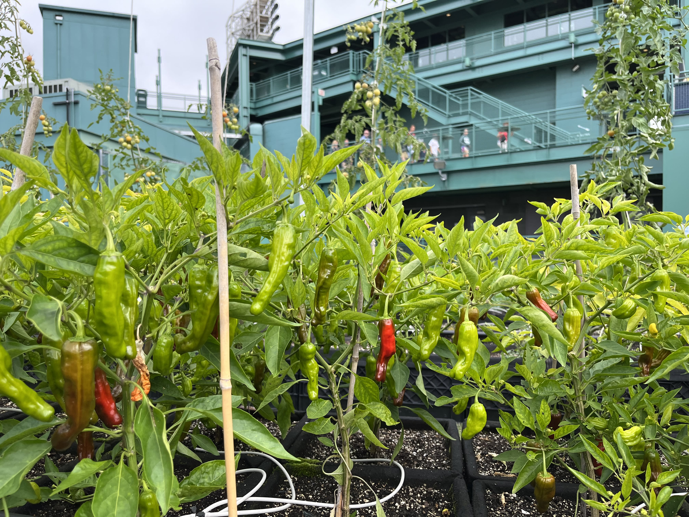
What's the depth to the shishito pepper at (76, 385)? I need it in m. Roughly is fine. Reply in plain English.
0.56 m.

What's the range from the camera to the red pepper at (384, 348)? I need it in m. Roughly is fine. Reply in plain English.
I'd say 0.76 m.

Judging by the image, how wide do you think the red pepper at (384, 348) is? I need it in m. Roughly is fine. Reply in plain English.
0.02 m

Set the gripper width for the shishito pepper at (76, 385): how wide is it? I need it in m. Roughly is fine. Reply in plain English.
Approximately 0.03 m.

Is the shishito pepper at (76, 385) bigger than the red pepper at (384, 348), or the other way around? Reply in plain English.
my pick is the shishito pepper

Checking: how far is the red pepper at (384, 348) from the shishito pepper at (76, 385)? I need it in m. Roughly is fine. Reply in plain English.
Somewhere around 0.36 m.

